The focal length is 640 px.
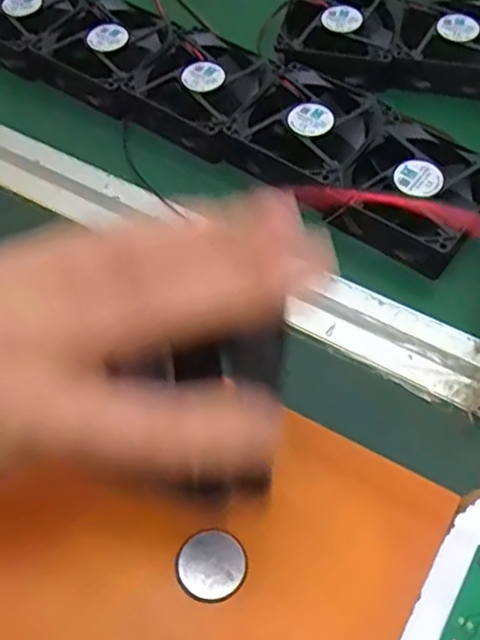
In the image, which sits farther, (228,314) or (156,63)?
(156,63)

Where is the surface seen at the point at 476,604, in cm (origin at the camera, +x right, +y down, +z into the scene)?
(9.8, 11.7, 25.7)

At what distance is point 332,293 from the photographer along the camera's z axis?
361 mm

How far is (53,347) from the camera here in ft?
0.612

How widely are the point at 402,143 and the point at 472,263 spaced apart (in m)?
0.086

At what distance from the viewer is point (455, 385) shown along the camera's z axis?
33.0cm

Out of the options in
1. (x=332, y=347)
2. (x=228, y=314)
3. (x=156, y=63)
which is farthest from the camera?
(x=156, y=63)

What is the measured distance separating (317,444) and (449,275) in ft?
0.520

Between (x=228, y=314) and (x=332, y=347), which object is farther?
(x=332, y=347)

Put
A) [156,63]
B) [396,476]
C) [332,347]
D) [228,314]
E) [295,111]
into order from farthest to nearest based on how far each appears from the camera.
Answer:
[156,63]
[295,111]
[332,347]
[396,476]
[228,314]

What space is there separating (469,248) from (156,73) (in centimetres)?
23.9

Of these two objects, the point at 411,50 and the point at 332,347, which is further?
the point at 411,50

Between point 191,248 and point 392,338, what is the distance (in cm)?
19.7

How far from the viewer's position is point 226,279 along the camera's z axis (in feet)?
0.587

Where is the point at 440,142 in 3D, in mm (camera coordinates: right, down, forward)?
(123, -109, 402)

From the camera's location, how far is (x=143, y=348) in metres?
0.180

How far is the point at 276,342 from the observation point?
0.677 feet

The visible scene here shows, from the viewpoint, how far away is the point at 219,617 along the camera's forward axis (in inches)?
10.46

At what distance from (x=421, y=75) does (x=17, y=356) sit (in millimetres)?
367

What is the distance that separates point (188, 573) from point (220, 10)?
569 millimetres

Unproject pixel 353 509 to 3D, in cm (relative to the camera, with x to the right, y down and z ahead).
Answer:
(5.0, 8.3, 27.7)

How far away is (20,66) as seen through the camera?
0.466 meters

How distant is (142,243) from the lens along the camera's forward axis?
7.17 inches
